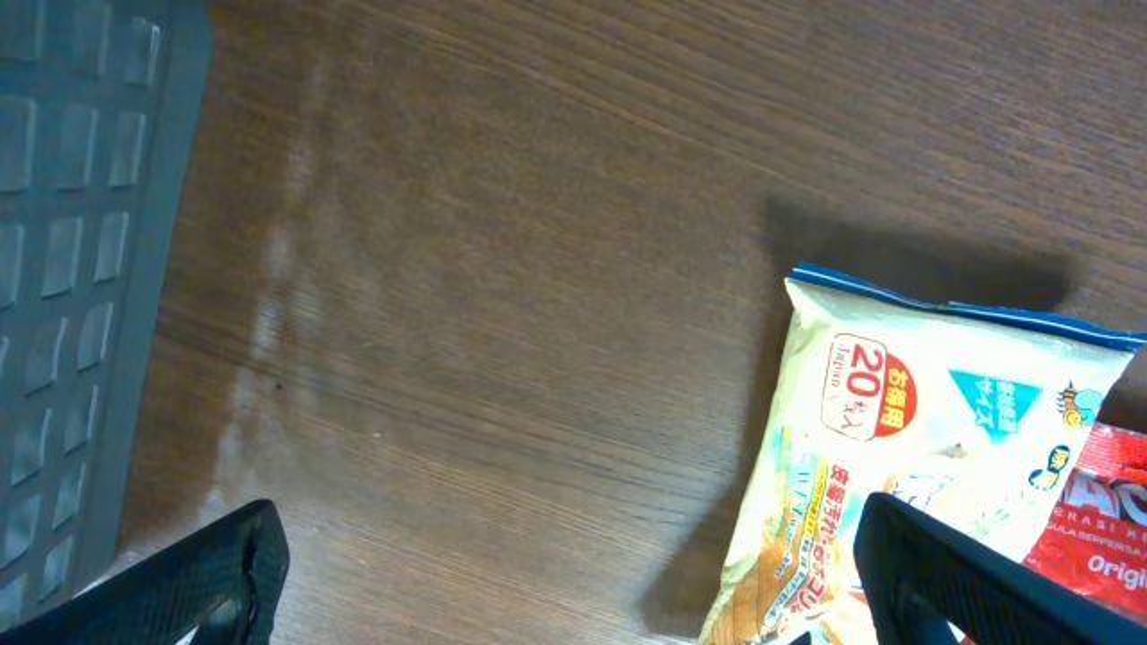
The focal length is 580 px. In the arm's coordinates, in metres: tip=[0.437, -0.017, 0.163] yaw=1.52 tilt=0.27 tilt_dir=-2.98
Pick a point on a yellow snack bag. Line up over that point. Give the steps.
Yellow snack bag: pixel (914, 468)
Spot straight below the gripper: (595, 326)
Offset right in the picture ≈ 0.121 m
Offset up in the picture ≈ -0.041 m
Picture right, in the arm's axes = (cos(yaw), sin(yaw)) = (cos(1.52), sin(1.52)) = (0.051, 0.999)
Picture up, in the arm's axes = (-sin(yaw), cos(yaw)) = (-0.999, 0.051)
Move = offset right × picture right + offset up × picture up = 0.121 × (0.051, 0.999) + (-0.041) × (-0.999, 0.051) = (0.047, 0.119) m
Goal = tip + move = (0.437, -0.017) + (0.047, 0.119) = (0.484, 0.102) m
Distance to move = √(0.047² + 0.119²) = 0.128 m
Lined up before moving (within 0.02 m)? 0.128 ≥ 0.02, so no
